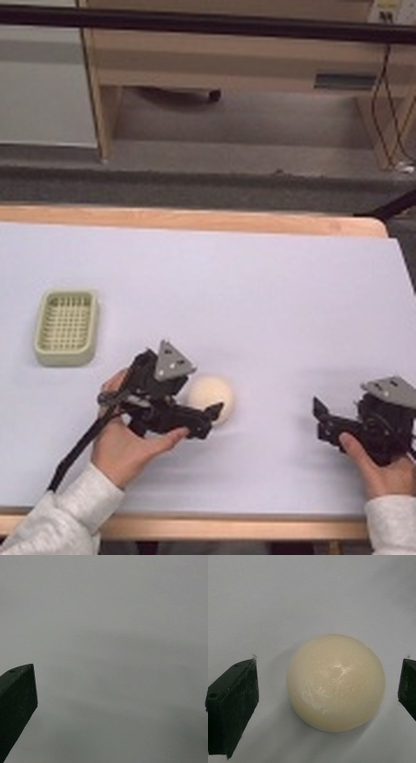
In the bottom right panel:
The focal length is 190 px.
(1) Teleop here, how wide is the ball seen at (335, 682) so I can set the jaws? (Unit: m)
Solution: ~0.07 metres.
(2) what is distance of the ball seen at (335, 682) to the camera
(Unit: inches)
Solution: ~5 inches.
